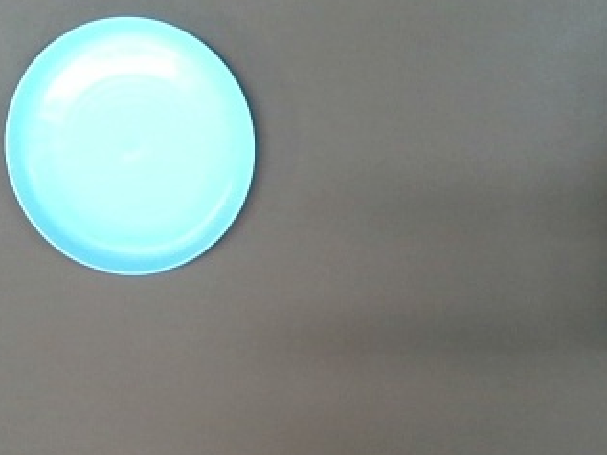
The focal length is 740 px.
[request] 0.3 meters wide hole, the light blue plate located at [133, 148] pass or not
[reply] yes
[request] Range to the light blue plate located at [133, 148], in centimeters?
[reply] 55.6 centimeters
